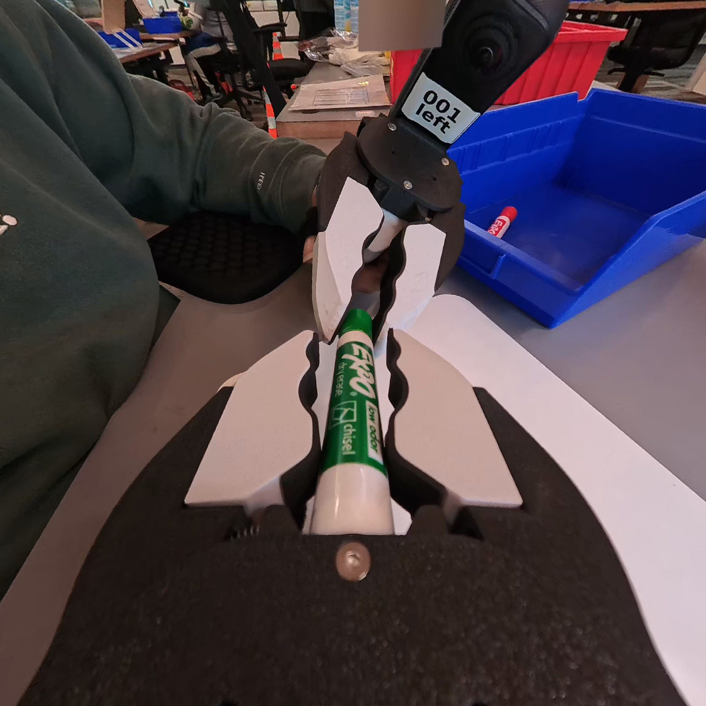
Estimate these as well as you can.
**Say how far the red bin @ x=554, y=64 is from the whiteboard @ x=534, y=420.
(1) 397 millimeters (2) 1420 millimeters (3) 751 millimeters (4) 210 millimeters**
3

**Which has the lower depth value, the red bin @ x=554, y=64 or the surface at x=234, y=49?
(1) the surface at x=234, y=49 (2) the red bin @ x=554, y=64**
2

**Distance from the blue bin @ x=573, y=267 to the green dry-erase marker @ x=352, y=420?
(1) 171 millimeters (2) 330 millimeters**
2

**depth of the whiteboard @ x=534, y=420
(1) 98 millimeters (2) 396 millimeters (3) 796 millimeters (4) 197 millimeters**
4

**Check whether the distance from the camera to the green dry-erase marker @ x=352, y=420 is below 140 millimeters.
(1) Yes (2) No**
1

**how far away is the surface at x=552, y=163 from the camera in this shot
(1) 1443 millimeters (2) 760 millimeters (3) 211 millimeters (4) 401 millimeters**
4

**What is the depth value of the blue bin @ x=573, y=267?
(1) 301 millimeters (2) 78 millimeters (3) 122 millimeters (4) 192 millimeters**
1

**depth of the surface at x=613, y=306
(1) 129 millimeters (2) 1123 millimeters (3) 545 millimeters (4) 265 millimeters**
4

